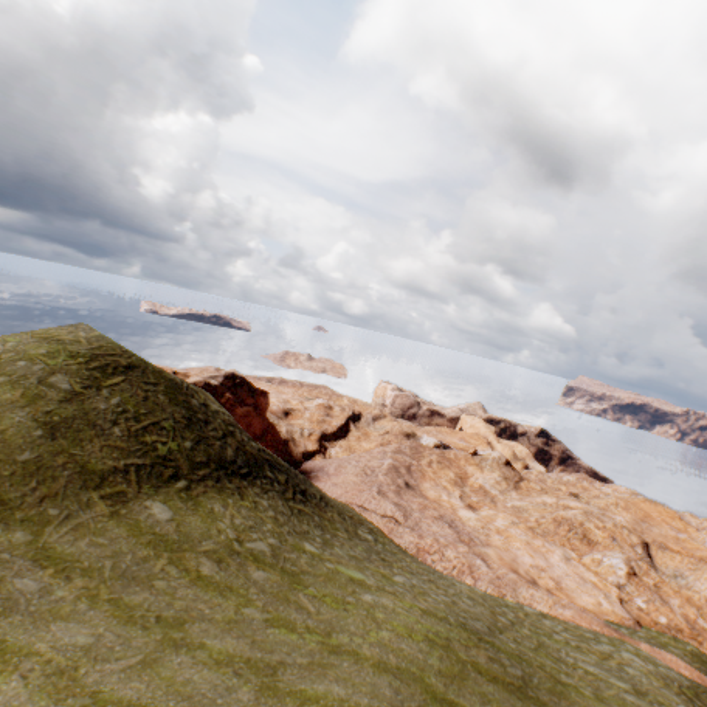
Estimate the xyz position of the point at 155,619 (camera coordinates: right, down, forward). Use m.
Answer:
(-5.16, 7.09, 14.12)

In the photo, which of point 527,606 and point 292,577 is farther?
point 527,606

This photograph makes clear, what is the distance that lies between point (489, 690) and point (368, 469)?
35334 millimetres

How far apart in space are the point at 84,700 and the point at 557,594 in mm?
29954

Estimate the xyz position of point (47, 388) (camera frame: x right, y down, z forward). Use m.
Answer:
(-12.51, 1.45, 21.91)

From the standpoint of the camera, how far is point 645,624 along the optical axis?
32220mm

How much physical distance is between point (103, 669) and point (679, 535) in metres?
55.8

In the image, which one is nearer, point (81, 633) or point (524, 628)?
point (81, 633)

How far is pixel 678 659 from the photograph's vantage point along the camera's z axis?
2526cm

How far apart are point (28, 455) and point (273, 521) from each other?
1000 cm

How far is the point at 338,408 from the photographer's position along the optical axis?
72.8 m

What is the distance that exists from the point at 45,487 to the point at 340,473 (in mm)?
34504

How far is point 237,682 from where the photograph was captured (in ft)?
39.0

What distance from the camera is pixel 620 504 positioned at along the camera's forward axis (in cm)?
5304

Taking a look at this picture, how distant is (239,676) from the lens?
1216cm

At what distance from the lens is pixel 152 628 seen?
13.6m

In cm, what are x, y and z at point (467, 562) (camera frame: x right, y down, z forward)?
(728, 1310, 3114)

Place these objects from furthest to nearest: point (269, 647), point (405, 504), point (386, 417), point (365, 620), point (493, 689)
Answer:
1. point (386, 417)
2. point (405, 504)
3. point (365, 620)
4. point (493, 689)
5. point (269, 647)

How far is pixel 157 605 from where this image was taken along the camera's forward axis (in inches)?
585

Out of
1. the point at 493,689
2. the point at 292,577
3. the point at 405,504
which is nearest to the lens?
the point at 493,689

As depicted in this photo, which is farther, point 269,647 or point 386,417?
point 386,417

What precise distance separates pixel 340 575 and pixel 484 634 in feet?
19.8

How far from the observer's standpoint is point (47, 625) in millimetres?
12878
